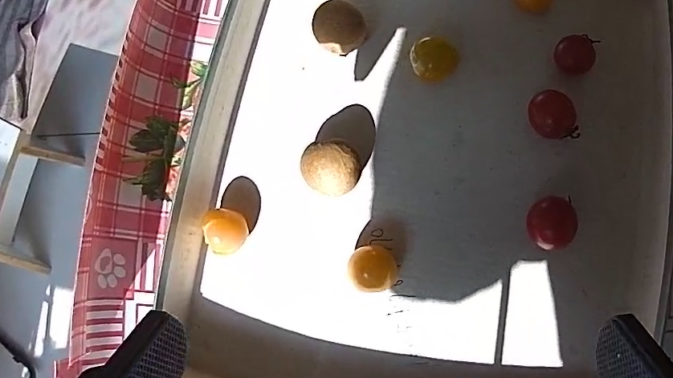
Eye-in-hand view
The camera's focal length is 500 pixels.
To pick up the kiwi located at (336, 22), how wide is it across (inches)? No need to be exact.
Answer: 1 inch
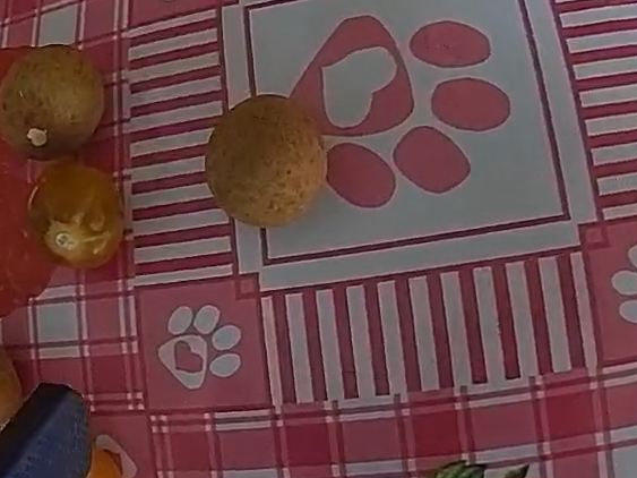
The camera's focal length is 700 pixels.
To pick up the round brown rough-skinned fruit located at (263, 158), how wide is it across (inches)? No need to be exact.
Answer: 1 inch
